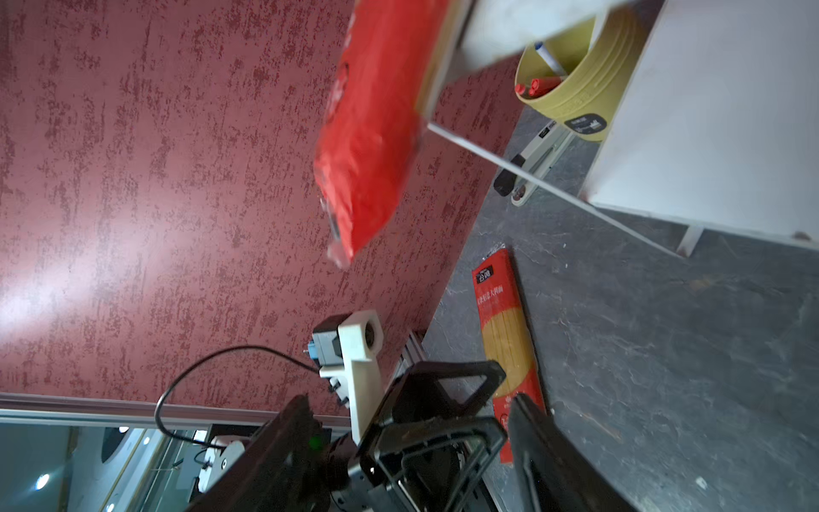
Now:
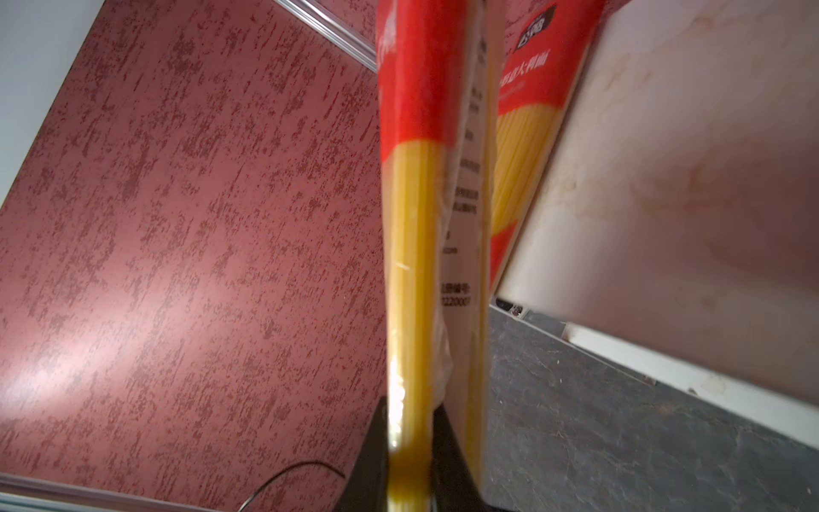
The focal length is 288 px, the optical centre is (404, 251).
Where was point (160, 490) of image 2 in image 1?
[163, 395]
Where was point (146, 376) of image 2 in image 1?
[111, 294]
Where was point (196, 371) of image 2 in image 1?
[165, 285]
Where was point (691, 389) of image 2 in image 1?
[800, 234]
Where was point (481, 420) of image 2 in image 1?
moved
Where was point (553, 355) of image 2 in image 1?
[558, 238]
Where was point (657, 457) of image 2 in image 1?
[681, 337]
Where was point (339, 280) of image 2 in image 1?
[308, 175]
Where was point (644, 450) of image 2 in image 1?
[664, 331]
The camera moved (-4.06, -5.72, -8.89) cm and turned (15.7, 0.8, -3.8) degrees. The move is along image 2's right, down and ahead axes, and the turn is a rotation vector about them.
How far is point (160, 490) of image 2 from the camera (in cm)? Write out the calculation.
In image 1: (163, 395)
Lens distortion: small, but non-square pixels can throw off triangulation
Depth by eye ≈ 61.3 cm
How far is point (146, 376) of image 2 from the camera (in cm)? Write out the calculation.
In image 1: (111, 294)
Lens distortion: small
Corrected for the turn = (111, 294) rotated by (-15.7, -0.8, 3.8) degrees = (75, 359)
Shift in x = 75 − 146 = -71 px
Pixels from centre = 75 − 404 = -329 px
Depth = (focal length × move right − pixels from centre × move ahead) ÷ shift = (288 × (-4.06) − (-329) × (-8.89)) ÷ (-71) = (-1169.28 − 2924.81) ÷ (-71) = -4094.09 ÷ (-71) = 57.7 cm
